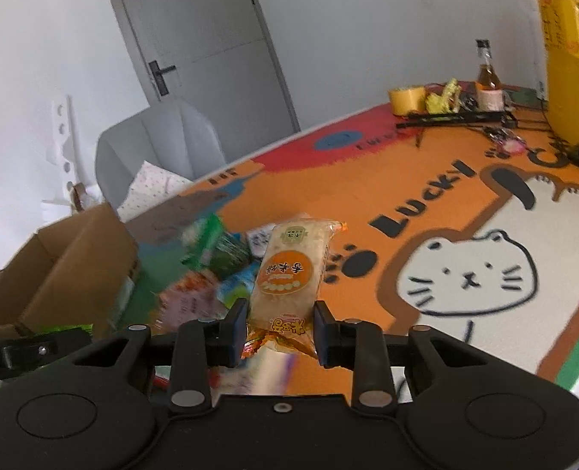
What depth would a depth sensor at the camera report for the spot at pixel (455, 91), in inches? Format: JSON
=> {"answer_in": 19.3}
Please determine whether the box seen at (55, 273) is closer to the camera than the spot at pixel (275, 51). Format: JSON
=> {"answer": true}
Tell me the distance from the viewpoint to the long orange-and-white cracker pack seen at (290, 273). (Unit: inches) Format: JSON
=> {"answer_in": 5.9}
For this image, determine the depth of the cat mat seen at (465, 281). (Unit: inches) Format: JSON
=> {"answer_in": 8.8}
